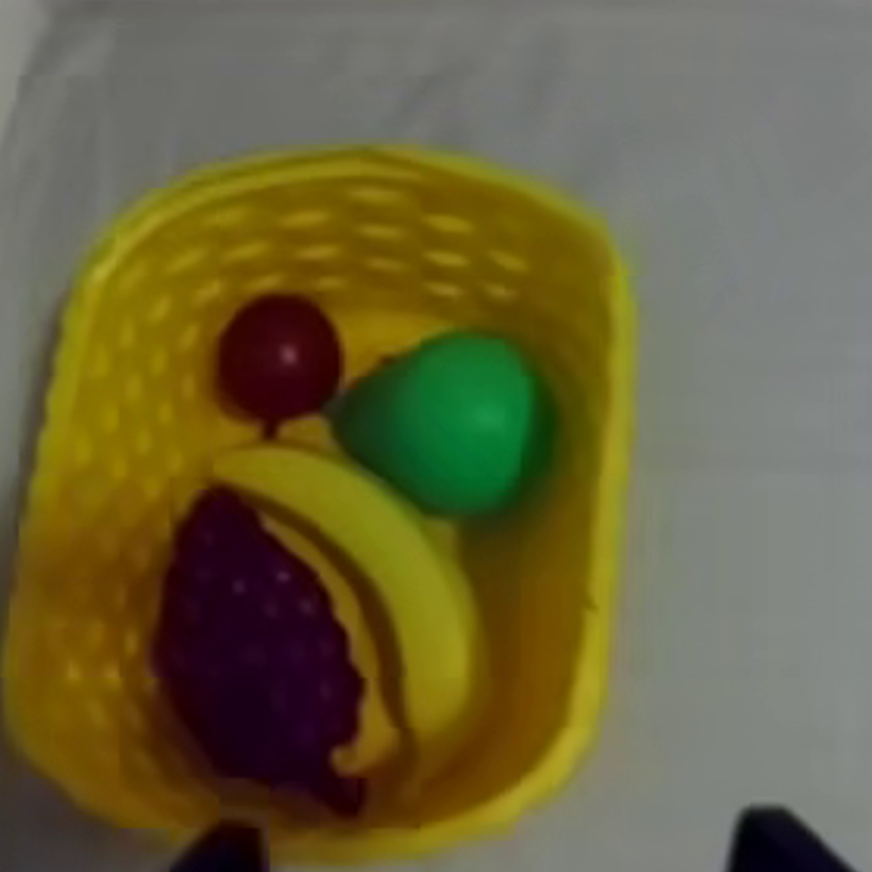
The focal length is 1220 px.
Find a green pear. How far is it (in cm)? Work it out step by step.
Position in the image: (446, 425)
Endpoints: (385, 481), (536, 368)
Span in the image = √((536 - 385)² + (481 - 368)²) = 189 px
Actual span ≈ 6.6 cm
Depth = focal length × actual span / span in the image = 1220 × 6.6 / 189 = 42.6 cm
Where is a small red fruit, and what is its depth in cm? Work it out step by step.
Position in the image: (277, 362)
Endpoints: (216, 382), (337, 337)
Span in the image = √((337 - 216)² + (382 - 337)²) = 129 px
Actual span ≈ 4.9 cm
Depth = focal length × actual span / span in the image = 1220 × 4.9 / 129 = 46.3 cm
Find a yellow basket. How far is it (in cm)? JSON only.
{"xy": [594, 550], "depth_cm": 37.7}
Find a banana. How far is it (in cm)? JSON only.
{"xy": [399, 594], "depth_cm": 41.2}
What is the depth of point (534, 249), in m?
0.42
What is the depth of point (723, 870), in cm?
42.9
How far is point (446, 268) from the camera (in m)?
0.44
